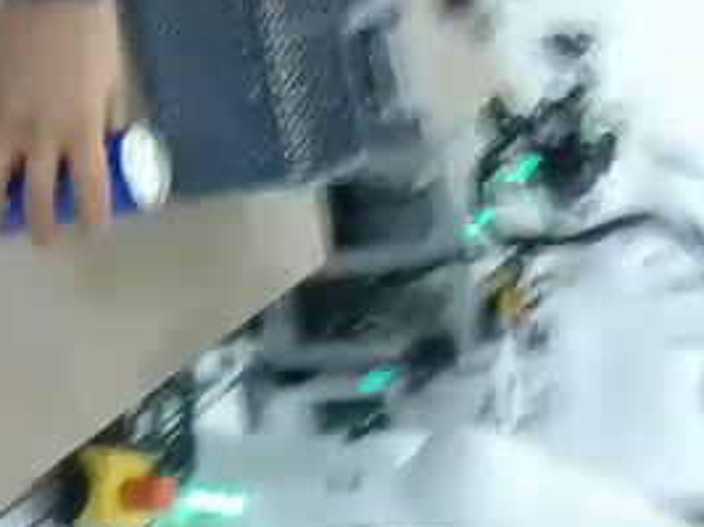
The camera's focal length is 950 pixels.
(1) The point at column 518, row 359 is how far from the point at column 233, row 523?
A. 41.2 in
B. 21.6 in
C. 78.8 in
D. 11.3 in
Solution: C
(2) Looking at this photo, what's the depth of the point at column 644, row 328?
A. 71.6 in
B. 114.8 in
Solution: B
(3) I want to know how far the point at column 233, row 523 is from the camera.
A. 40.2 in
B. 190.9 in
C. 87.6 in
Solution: A
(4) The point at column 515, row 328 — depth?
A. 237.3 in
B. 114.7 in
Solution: B
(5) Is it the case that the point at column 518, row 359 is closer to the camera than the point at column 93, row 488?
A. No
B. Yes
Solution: A
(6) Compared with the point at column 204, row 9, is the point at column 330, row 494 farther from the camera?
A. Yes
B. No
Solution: A
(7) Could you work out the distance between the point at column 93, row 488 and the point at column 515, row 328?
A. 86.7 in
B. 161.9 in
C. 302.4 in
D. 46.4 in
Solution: A
